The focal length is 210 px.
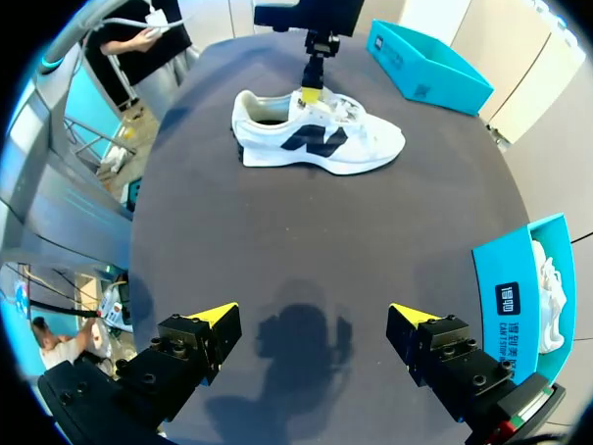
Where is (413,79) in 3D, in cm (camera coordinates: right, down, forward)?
(27.7, -36.3, 36.1)

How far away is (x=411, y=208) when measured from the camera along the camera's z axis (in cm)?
31.2

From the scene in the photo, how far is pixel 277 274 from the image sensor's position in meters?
0.28

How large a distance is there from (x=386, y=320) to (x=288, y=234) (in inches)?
7.60

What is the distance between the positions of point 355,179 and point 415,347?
295 mm

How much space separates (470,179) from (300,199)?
0.39 m

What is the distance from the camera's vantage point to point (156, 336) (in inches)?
9.83

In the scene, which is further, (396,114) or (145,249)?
(396,114)

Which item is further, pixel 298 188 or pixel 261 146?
pixel 298 188

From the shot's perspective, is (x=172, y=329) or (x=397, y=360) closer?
(x=172, y=329)

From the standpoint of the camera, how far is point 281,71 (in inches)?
18.23

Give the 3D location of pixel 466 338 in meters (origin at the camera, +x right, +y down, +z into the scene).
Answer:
(0.073, 0.051, 0.056)

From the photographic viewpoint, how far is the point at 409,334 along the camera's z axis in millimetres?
79

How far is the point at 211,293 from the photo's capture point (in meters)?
0.28

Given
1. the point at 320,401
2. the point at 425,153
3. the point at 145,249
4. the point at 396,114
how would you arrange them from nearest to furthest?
the point at 320,401
the point at 145,249
the point at 425,153
the point at 396,114

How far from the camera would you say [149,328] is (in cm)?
25.4

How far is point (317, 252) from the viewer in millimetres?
293

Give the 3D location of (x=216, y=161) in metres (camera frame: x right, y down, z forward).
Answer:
(-0.152, -0.115, 0.356)

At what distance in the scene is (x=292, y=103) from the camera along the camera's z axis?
0.850 ft

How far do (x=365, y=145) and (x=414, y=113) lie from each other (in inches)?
10.34

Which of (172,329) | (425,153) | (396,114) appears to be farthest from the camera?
(396,114)

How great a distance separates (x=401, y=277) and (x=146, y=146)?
80.93 inches

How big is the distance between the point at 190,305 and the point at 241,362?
114 mm
